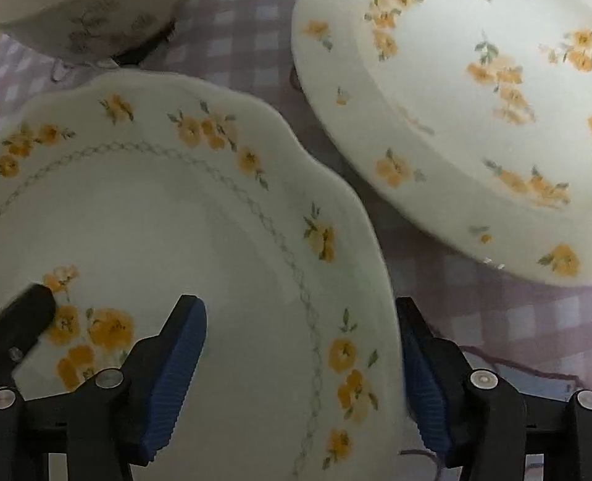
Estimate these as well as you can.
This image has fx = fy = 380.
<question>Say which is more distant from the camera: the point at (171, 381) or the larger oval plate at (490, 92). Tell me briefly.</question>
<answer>Looks like the larger oval plate at (490, 92).</answer>
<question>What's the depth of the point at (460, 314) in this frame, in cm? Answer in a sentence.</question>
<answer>It's roughly 13.1 cm from the lens.</answer>
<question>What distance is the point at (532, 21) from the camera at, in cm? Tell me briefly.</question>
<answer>About 15.7 cm.</answer>
